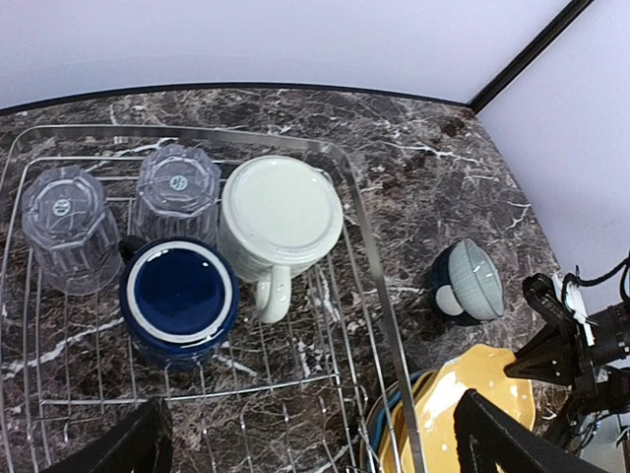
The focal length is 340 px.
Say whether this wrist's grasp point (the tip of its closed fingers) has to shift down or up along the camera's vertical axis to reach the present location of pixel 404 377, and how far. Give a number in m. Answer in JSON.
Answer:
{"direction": "down", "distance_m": 0.057}

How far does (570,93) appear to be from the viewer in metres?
0.59

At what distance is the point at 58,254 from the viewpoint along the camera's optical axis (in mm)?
189

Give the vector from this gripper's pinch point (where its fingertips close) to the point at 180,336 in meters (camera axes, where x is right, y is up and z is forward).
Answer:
(-0.080, -0.007, 0.101)

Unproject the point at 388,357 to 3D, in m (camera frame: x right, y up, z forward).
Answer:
(0.096, -0.140, 0.373)

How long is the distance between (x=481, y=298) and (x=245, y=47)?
18.17 inches

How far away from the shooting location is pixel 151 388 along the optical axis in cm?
26.4

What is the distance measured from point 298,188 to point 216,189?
7.0cm

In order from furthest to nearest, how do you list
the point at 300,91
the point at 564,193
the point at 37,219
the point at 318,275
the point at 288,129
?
the point at 564,193
the point at 300,91
the point at 288,129
the point at 318,275
the point at 37,219

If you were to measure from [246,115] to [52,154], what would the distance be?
10.40 inches

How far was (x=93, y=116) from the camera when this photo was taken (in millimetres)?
352

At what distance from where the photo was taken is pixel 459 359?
0.31 metres

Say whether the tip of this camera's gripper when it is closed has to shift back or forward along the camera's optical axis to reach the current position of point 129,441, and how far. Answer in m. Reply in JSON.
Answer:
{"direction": "back", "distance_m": 0.026}

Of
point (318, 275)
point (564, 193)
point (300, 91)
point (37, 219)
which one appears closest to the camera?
point (37, 219)

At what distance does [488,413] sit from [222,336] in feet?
0.57

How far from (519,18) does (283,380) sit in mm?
822

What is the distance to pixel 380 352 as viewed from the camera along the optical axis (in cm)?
37.3

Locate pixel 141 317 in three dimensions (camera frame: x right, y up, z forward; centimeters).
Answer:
(-10.3, -5.0, 18.9)

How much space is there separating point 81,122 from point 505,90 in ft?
3.12

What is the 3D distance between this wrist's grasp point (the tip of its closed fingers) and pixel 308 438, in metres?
0.25

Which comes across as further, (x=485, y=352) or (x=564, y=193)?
(x=564, y=193)

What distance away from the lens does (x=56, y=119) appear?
328 millimetres

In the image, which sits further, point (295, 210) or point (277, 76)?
point (277, 76)

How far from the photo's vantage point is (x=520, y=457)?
0.06 metres

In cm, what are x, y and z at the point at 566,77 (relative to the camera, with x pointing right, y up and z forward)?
(63.3, 39.0, 58.9)

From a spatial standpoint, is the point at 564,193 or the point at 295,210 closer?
the point at 295,210

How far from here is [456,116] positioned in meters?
0.71
